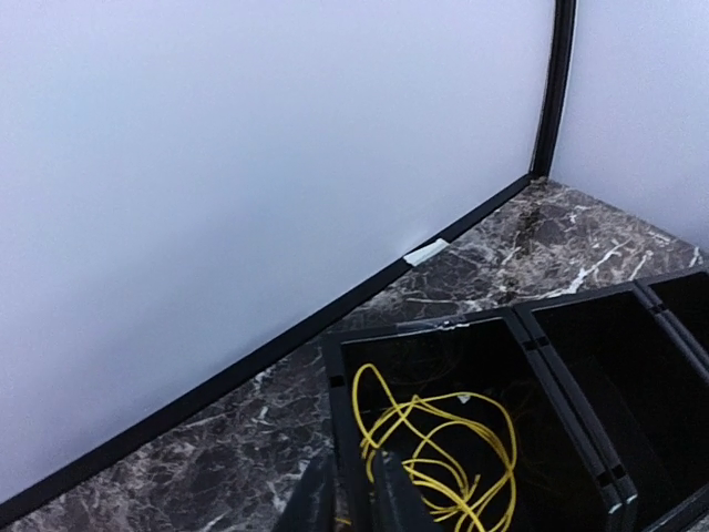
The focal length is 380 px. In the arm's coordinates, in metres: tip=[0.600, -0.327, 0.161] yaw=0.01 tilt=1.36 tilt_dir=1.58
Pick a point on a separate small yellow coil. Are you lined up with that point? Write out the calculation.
Separate small yellow coil: pixel (404, 409)
Where the gripper would land if lowered vertically: (354, 524)
Offset right in the picture: about 0.035 m
Offset up in the picture: about 0.097 m
Picture right, in the arm's axes = (cos(yaw), sin(yaw)) = (cos(0.01), sin(0.01)) = (1.000, 0.010)
Picture up, in the arm's axes = (-sin(yaw), cos(yaw)) = (-0.010, 1.000)
Move = offset right * picture right + offset up * picture up = 0.035 * (1.000, 0.010) + 0.097 * (-0.010, 1.000) = (0.034, 0.097) m
Goal = tip + move = (0.600, -0.327) + (0.034, 0.097) = (0.634, -0.230) m
Length of the move = sqrt(0.034^2 + 0.097^2) = 0.103 m
Lined up (within 0.02 m)? 0.103 >= 0.02, so no
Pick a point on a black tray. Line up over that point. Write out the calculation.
Black tray: pixel (473, 351)
Where the gripper would land if lowered vertically: (354, 524)
Offset right in the picture: about 0.078 m
Offset up in the picture: about 0.111 m
Picture right, in the arm's axes = (cos(yaw), sin(yaw)) = (cos(0.01), sin(0.01)) = (1.000, 0.010)
Picture up, in the arm's axes = (-sin(yaw), cos(yaw)) = (-0.010, 1.000)
Move = offset right * picture right + offset up * picture up = 0.078 * (1.000, 0.010) + 0.111 * (-0.010, 1.000) = (0.077, 0.112) m
Goal = tip + move = (0.600, -0.327) + (0.077, 0.112) = (0.677, -0.215) m
Length of the move = sqrt(0.077^2 + 0.112^2) = 0.136 m
Lined up to begin with (within 0.02 m)? 0.136 >= 0.02, so no
